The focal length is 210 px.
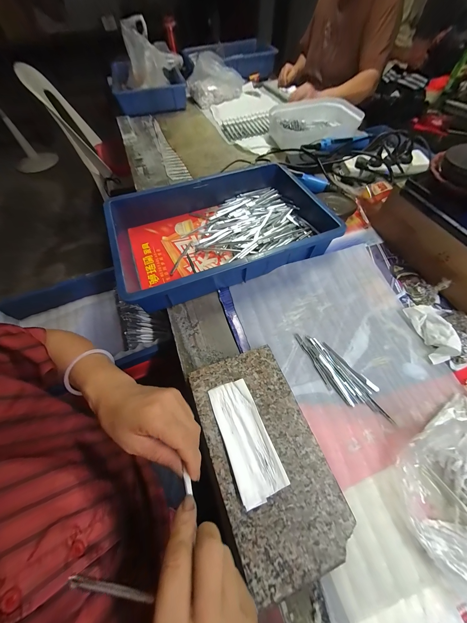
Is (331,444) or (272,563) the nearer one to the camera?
(272,563)

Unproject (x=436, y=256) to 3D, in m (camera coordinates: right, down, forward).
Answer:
(0.391, -0.105, 0.401)

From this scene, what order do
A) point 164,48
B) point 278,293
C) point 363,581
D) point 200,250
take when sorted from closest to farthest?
point 363,581 → point 278,293 → point 200,250 → point 164,48

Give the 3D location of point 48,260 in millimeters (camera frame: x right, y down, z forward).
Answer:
(-1437, -395, 1622)

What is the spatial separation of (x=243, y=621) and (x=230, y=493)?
0.325 feet

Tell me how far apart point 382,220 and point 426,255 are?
0.404 ft

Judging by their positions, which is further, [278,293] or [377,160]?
[377,160]

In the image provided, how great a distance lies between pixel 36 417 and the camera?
0.231 meters

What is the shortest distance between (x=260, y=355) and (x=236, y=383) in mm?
57

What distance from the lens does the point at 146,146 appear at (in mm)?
746

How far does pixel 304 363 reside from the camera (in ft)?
1.147

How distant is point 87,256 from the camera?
5.464ft

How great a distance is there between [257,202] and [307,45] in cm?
112.1

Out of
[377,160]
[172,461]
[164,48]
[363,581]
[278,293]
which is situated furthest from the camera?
[164,48]

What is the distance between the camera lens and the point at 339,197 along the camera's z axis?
0.544 metres

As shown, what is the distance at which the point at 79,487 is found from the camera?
0.711 ft

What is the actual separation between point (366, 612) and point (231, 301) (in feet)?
1.343

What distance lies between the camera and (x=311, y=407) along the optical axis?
0.315 m

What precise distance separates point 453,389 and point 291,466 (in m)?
0.288

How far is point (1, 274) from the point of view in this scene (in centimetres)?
155.7

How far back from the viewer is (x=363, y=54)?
78.6 centimetres

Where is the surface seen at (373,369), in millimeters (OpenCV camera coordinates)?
(232, 95, 345)
